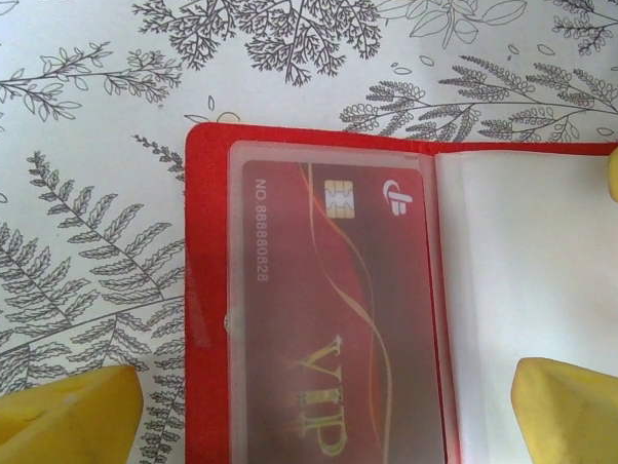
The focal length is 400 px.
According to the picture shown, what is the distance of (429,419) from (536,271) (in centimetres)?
5.8

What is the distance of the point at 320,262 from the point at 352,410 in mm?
39

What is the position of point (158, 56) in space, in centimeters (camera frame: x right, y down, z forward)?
(-4.8, -5.5, 12.7)

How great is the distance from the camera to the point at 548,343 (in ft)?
0.40

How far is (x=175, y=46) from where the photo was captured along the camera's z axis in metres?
0.13

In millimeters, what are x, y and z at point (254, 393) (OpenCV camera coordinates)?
(-14, 41, 100)

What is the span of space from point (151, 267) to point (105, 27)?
7.8cm

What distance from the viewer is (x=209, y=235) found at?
0.11 meters

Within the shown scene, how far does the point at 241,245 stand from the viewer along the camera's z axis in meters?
0.11

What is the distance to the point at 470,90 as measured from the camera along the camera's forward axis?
139 mm

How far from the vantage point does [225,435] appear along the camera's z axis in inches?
3.86

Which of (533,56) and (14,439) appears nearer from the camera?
(14,439)

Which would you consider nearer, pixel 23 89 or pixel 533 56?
pixel 23 89

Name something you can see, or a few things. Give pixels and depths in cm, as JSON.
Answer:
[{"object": "credit card", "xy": [336, 329], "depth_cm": 10.6}, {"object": "red card holder", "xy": [207, 298], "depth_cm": 10.4}]

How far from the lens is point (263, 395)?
100 millimetres

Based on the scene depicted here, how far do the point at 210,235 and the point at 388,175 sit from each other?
0.05m

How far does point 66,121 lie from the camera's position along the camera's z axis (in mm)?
120
